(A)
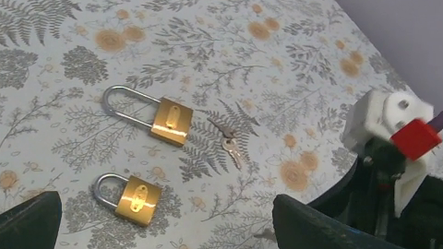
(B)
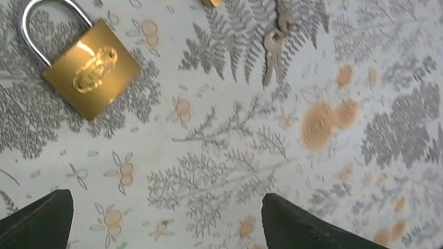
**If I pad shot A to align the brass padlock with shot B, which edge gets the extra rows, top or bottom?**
Bottom.

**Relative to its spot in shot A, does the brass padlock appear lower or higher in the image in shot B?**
Higher.

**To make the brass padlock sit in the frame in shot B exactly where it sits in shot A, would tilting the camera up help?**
Yes.

